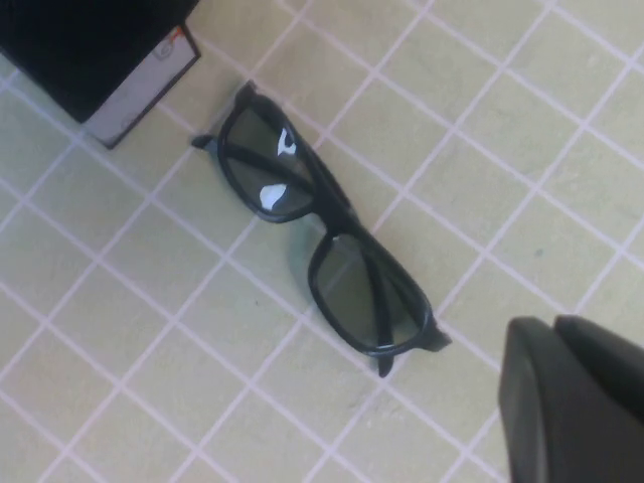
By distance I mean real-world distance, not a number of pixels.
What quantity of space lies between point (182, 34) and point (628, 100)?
21.8 centimetres

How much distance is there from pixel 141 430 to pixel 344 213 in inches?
5.51

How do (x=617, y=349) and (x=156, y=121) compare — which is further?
(x=156, y=121)

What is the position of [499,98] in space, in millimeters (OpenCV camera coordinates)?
(89, -78, 305)

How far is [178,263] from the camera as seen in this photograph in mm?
296

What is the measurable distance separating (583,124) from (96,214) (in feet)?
0.795

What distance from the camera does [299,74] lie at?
30.7 centimetres

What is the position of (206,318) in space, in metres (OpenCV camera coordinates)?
(-0.054, 0.031, 0.293)

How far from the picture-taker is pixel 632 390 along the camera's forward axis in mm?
78

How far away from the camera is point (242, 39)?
30.9 cm

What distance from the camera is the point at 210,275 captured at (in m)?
0.295

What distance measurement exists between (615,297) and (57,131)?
0.925 ft

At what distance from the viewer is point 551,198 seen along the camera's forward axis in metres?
0.299

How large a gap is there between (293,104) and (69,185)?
0.117m

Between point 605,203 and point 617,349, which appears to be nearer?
point 617,349

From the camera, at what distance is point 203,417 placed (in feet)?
0.949

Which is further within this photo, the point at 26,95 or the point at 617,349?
the point at 26,95

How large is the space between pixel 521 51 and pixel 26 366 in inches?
11.24

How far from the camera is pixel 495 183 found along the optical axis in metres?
0.300

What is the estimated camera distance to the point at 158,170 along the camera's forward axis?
30.1cm

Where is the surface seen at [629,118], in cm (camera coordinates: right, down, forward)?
(15.2, -6.7, 30.3)
